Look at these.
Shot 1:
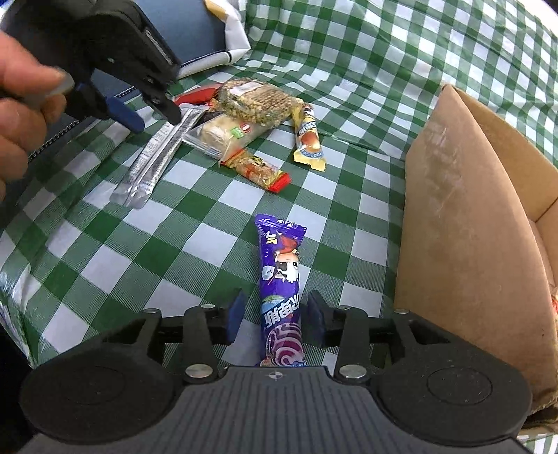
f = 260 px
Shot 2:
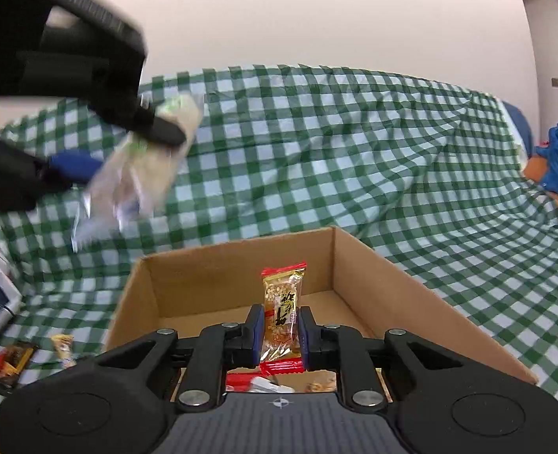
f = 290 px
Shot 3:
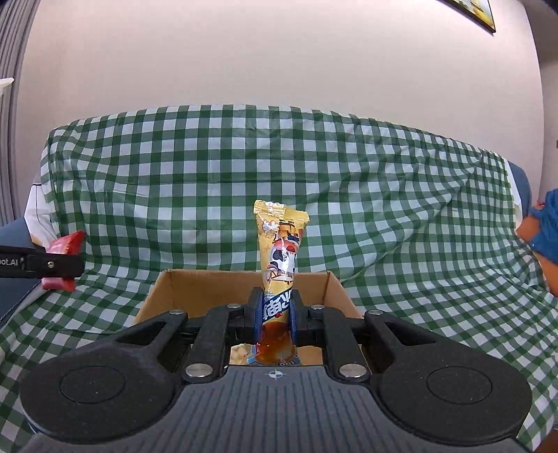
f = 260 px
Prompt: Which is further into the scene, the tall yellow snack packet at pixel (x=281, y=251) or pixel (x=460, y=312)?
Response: Pixel (x=460, y=312)

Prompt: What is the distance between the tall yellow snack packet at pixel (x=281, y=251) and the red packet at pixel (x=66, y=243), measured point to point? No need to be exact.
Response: About 189 millimetres

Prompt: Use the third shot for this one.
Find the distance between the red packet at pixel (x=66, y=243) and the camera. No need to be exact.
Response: About 173 millimetres

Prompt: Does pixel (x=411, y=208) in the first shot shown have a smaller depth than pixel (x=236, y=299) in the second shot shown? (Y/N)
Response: Y

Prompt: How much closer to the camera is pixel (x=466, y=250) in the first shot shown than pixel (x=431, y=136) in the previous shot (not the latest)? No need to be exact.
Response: 599 millimetres

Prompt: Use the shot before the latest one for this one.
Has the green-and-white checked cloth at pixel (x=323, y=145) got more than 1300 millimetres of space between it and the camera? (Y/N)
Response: N

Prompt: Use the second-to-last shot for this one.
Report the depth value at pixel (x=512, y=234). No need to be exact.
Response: About 633 millimetres

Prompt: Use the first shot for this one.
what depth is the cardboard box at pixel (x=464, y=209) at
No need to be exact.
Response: About 133 millimetres

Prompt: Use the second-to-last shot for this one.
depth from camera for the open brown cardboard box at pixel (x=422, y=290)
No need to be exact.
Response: About 247 millimetres

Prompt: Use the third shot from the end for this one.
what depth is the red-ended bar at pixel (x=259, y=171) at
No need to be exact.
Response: About 241 millimetres

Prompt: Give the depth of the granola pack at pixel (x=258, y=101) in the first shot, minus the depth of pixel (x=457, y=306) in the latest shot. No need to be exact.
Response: -287 millimetres

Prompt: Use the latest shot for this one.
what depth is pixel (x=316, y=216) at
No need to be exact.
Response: About 659 millimetres

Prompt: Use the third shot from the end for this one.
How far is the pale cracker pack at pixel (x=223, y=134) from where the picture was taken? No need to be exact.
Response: About 240 millimetres

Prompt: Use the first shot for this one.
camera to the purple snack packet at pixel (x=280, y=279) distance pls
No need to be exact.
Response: About 140 millimetres

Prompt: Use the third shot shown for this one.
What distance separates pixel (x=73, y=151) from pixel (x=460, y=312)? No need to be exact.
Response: About 1085 millimetres

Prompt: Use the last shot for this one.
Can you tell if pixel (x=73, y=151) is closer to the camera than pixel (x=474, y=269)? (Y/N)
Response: Y

